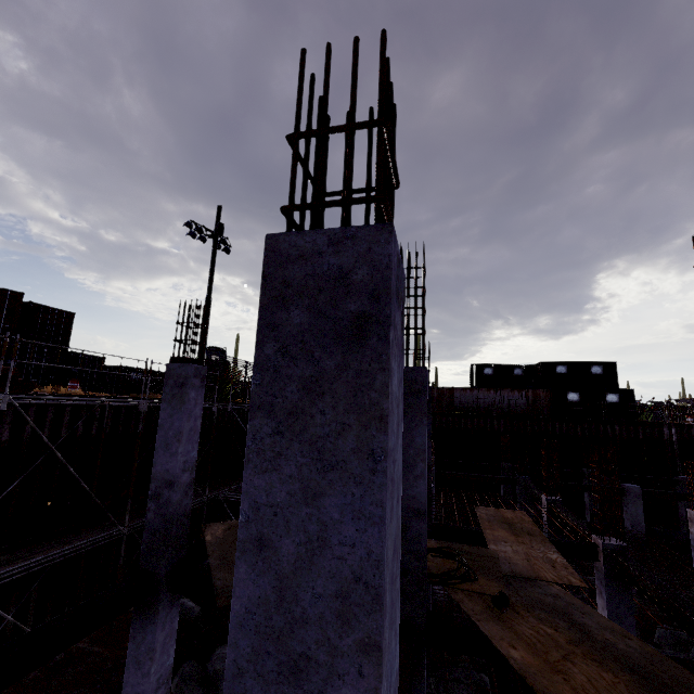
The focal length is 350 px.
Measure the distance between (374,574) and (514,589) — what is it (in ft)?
24.5

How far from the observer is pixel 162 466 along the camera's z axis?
7230 millimetres

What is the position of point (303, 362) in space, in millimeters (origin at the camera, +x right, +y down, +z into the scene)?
(-187, 67, 1481)

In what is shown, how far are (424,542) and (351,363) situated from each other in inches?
217

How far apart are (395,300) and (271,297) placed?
56 centimetres

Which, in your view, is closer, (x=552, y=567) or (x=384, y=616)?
(x=384, y=616)

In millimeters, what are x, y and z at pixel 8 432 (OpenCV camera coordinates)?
(-9033, 2269, 9250)

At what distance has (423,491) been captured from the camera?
19.3ft

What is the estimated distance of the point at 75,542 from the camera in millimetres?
9633

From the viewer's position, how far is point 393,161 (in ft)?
6.19

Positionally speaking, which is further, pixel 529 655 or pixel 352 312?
pixel 529 655

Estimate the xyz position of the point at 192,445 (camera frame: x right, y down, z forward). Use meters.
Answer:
(-3.38, 2.15, 7.59)

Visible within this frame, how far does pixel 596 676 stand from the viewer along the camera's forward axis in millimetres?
4582

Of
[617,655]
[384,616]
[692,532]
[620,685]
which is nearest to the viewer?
[384,616]

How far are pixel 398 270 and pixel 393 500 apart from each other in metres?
1.06

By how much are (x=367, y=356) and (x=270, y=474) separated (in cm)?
63

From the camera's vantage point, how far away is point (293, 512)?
1.38m

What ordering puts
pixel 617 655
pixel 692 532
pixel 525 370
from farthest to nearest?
pixel 525 370 > pixel 692 532 > pixel 617 655

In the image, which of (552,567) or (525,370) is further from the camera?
(525,370)

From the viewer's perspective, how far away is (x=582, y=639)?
5.33m

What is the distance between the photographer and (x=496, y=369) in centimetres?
3594

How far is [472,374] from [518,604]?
1254 inches

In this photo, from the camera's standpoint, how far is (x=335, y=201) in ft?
5.32
